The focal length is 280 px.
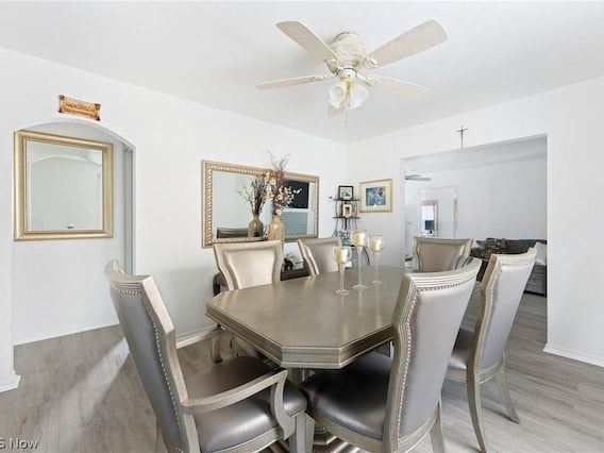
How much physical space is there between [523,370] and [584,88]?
2554 millimetres

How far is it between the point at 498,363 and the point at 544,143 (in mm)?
4161

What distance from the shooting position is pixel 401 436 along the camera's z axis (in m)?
1.01

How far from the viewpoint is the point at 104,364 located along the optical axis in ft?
8.31

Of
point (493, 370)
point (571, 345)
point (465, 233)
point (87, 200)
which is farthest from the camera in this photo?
point (465, 233)

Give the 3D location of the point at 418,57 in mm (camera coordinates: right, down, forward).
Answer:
(893, -1289, 2116)

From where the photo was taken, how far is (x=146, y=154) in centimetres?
279

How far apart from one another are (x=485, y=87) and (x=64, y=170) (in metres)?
4.44

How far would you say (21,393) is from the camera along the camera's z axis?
6.89 ft

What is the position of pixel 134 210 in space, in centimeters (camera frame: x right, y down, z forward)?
(-158, -16, 275)

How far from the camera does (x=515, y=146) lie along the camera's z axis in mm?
4401

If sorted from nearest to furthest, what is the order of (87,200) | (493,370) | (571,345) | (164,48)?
1. (493,370)
2. (164,48)
3. (571,345)
4. (87,200)

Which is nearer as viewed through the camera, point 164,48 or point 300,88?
point 164,48

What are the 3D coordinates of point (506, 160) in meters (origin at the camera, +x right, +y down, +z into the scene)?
(4.25, -1.38, 5.65)

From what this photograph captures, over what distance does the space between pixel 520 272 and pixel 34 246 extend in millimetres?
4255

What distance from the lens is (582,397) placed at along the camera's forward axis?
74.7 inches

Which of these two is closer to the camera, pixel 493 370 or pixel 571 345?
pixel 493 370

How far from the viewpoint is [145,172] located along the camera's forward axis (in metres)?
2.79

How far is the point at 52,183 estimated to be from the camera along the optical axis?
3.16 m

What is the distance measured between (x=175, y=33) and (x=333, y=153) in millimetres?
2934

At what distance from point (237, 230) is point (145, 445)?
2184 millimetres

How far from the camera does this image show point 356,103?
1888mm

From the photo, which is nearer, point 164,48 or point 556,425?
point 556,425
